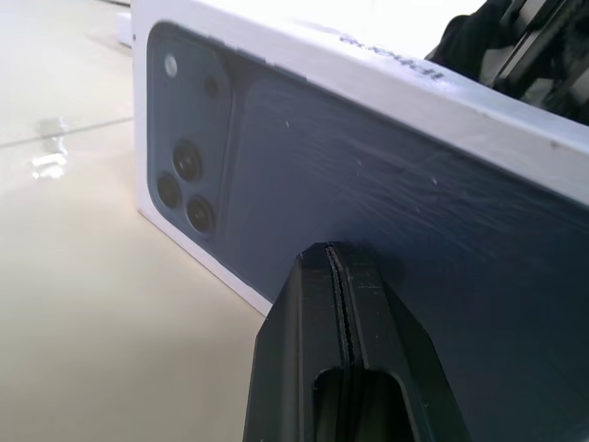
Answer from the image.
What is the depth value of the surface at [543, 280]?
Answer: The depth is 0.076 m.
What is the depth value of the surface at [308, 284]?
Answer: The depth is 0.072 m.
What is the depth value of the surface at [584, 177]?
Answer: The depth is 0.067 m.
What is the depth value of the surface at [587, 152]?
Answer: The depth is 0.066 m.
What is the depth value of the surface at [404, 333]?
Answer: The depth is 0.064 m.
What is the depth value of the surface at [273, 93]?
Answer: The depth is 0.097 m.
